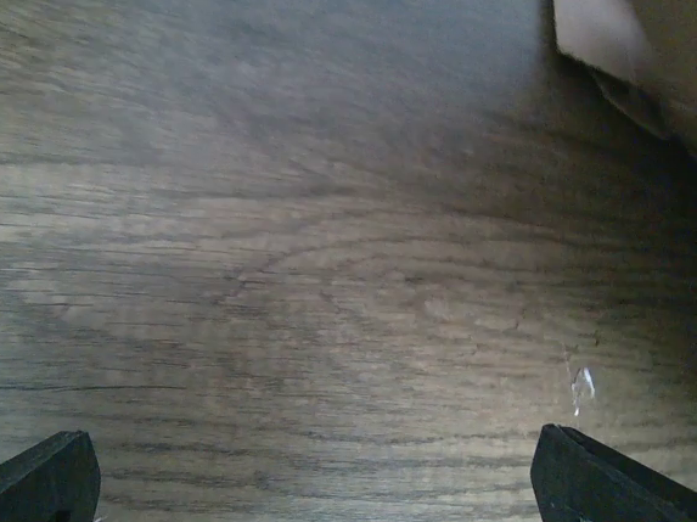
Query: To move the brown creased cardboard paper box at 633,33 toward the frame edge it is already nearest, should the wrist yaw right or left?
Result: left
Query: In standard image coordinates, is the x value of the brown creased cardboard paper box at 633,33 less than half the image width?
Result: no
